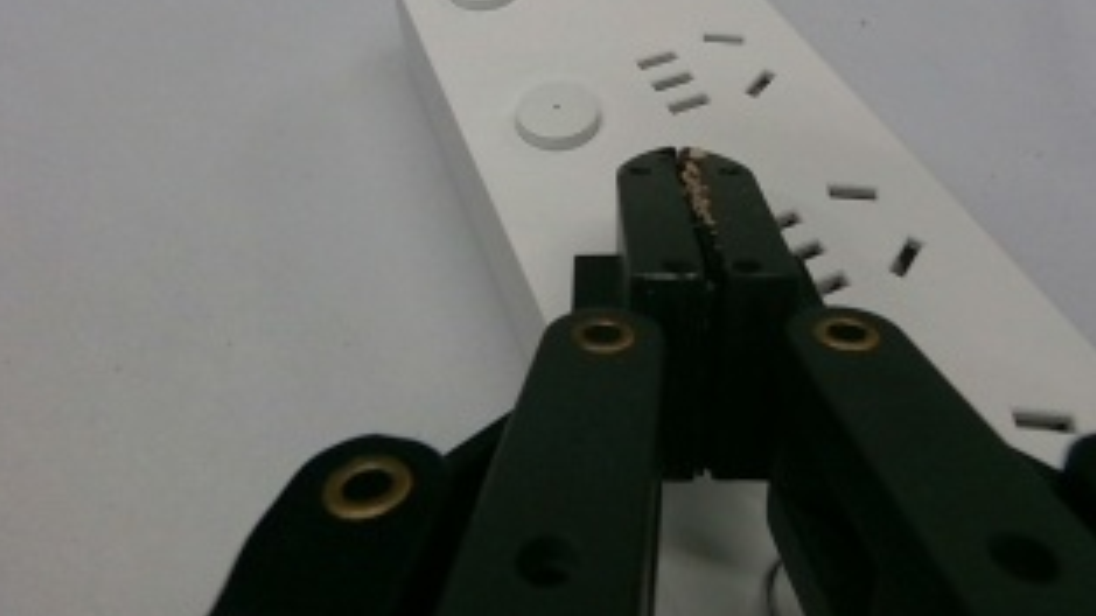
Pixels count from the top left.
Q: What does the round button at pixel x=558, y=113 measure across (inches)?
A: About 0.6 in
